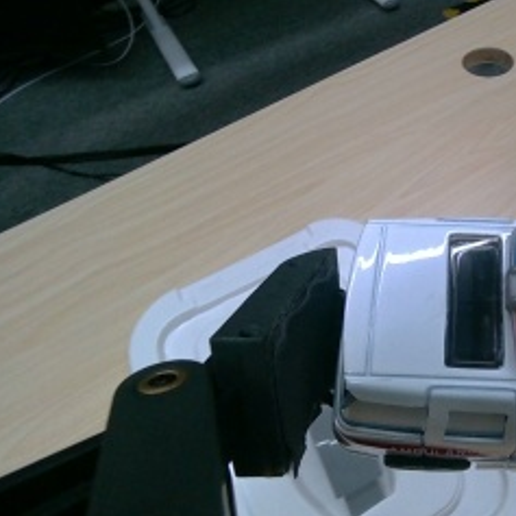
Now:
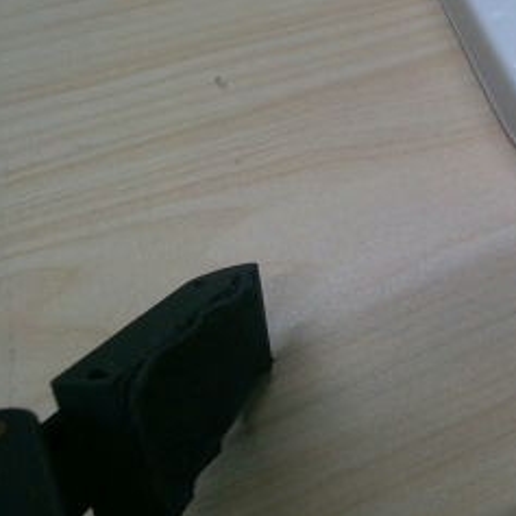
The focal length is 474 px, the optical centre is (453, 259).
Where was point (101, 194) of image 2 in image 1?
out of view
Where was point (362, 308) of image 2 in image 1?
out of view
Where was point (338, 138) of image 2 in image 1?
out of view
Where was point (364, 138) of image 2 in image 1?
out of view
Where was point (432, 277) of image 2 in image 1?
out of view
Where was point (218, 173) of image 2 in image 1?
out of view
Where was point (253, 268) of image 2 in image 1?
on the gripper
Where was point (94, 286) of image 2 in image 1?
out of view
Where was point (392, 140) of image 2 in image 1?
out of view
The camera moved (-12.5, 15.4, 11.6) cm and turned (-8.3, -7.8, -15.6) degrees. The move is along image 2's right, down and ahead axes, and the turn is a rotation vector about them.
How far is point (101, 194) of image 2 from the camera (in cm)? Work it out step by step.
Same point in image 1: out of view, so can't triangulate
Estimated depth ~ 11.6 cm
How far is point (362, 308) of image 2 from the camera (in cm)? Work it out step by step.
Same point in image 1: out of view, so can't triangulate
Estimated depth ~ 10.3 cm
